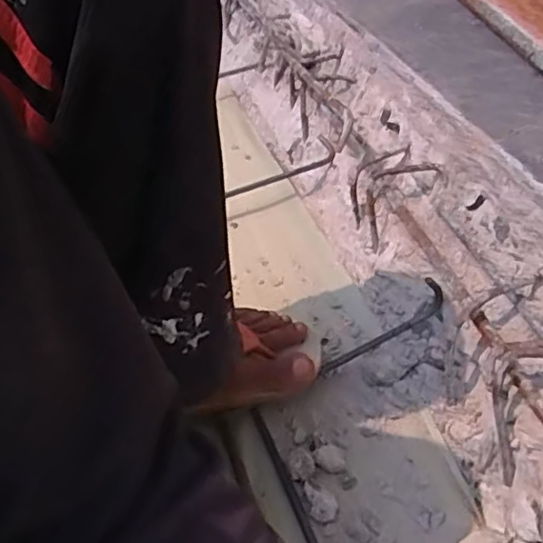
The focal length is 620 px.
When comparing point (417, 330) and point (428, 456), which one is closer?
point (428, 456)

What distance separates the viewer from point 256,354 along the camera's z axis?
0.522 m

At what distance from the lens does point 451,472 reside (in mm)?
481

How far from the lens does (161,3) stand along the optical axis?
28.6cm

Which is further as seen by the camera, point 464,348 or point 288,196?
point 288,196

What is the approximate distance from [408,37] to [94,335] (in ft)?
1.768

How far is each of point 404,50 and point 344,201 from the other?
0.573 ft

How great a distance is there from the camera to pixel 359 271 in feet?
2.027

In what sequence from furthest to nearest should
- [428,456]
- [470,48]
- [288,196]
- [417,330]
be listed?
[288,196] > [470,48] > [417,330] > [428,456]

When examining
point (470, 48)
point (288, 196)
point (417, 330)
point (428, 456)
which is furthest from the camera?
point (288, 196)

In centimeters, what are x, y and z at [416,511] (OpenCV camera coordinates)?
(10.6, 17.2, 46.1)

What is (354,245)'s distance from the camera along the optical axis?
0.633 m

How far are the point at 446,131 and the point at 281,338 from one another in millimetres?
241

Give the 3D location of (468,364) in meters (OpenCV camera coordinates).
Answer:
(0.164, 0.077, 0.514)

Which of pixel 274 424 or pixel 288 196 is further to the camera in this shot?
pixel 288 196

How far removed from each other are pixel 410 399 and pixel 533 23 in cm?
37.1

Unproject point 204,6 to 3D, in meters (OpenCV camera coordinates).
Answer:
(-0.034, -0.132, 0.303)

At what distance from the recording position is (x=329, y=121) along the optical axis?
0.707m

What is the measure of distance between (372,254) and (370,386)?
0.442 feet

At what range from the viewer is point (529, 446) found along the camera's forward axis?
1.463 feet

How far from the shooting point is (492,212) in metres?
0.523

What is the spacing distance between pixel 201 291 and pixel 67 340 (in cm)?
15.7

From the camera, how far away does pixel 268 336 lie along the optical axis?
531mm
